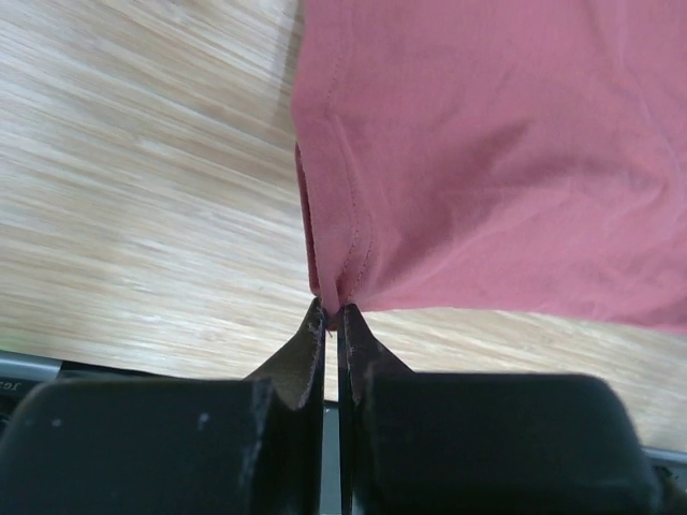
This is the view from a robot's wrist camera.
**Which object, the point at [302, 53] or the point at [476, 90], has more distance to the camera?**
point at [476, 90]

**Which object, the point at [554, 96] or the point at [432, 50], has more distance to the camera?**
point at [554, 96]

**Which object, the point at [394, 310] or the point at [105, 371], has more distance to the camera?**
point at [394, 310]

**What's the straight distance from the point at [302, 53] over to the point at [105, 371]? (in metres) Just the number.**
0.185

